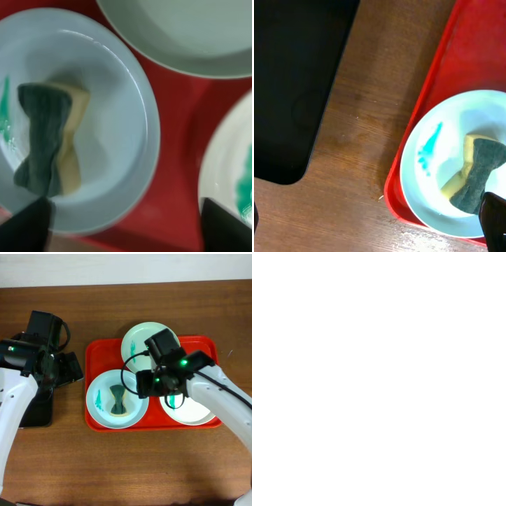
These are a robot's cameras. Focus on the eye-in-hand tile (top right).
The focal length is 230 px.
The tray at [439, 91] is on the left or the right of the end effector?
right
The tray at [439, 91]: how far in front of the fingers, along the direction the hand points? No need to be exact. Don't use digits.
nineteen centimetres
